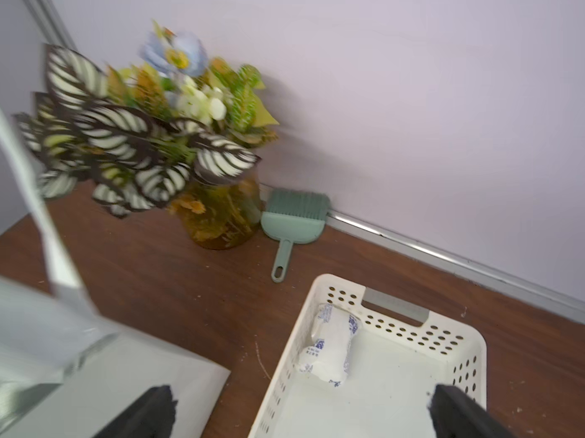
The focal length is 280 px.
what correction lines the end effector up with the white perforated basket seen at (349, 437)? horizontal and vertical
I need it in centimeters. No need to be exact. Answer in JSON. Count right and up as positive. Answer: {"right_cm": 7, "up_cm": -26}
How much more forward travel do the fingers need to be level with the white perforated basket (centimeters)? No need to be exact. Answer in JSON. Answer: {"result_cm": 15}
